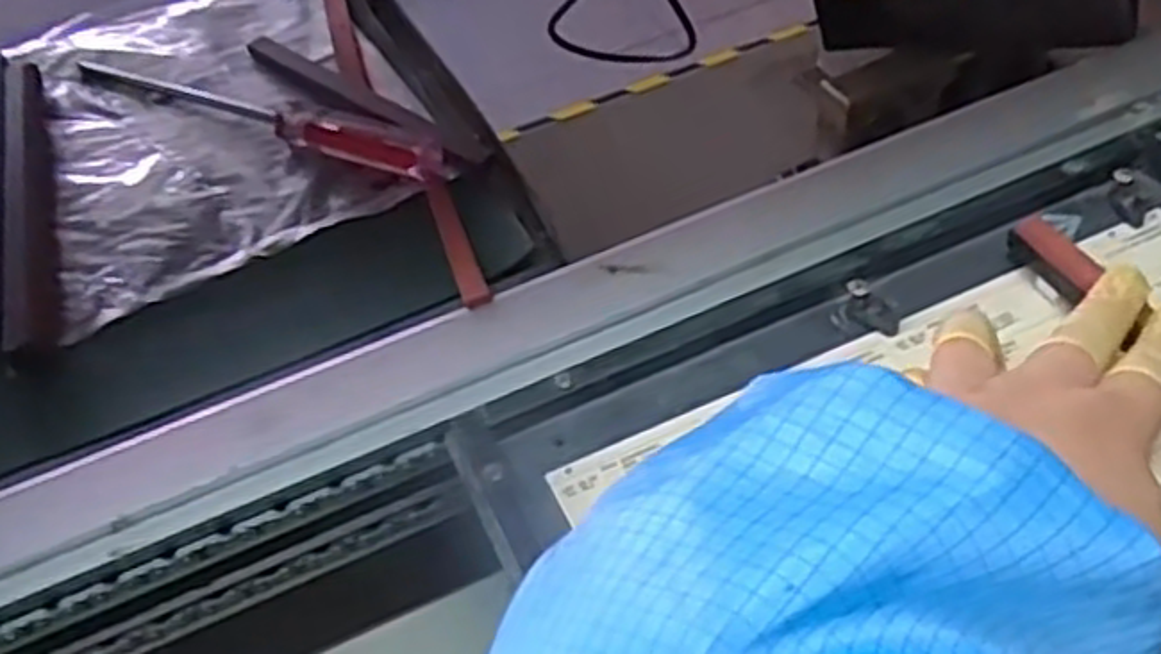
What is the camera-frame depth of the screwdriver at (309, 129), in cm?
50.9
